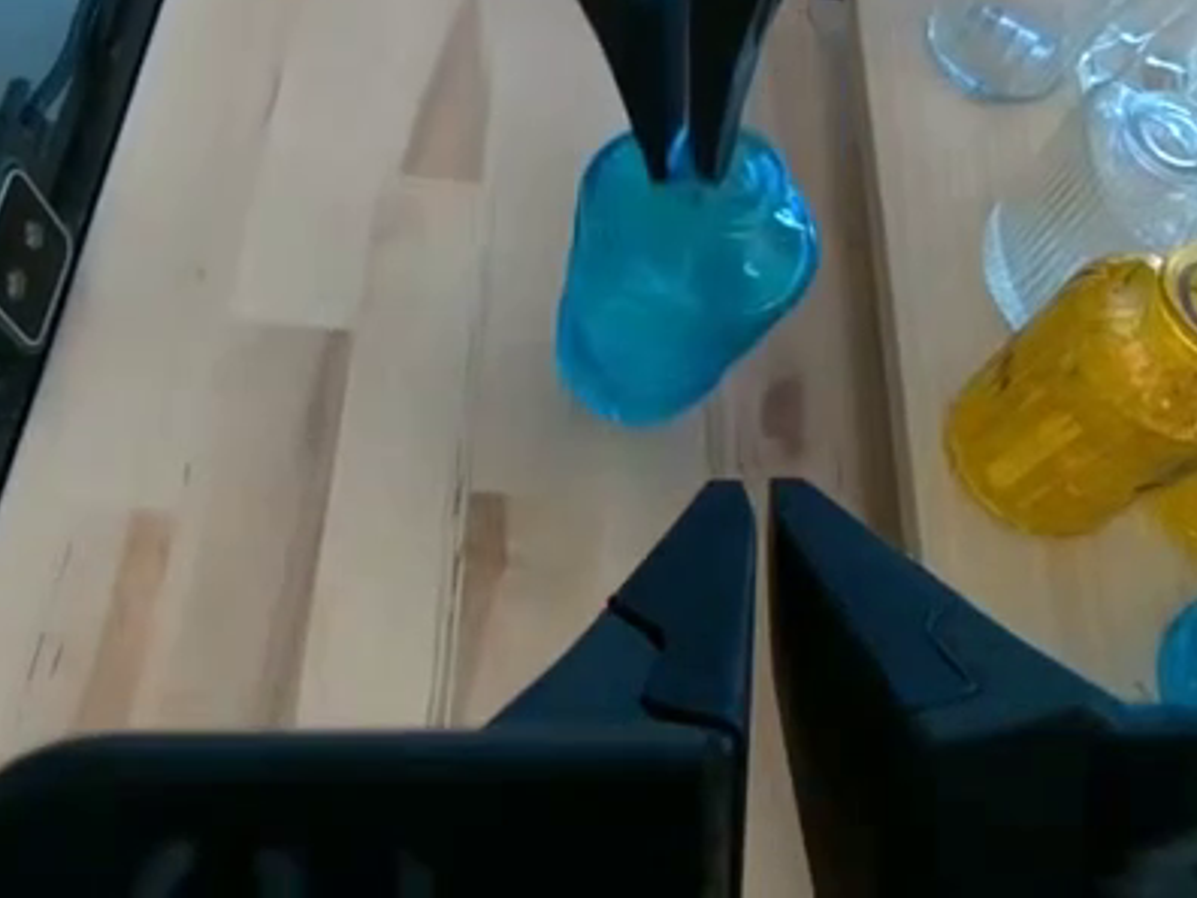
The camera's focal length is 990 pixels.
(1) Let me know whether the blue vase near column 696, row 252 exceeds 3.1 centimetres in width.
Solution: yep
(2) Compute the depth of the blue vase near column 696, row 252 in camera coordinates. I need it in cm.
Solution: Estimated at 26.3 centimetres.
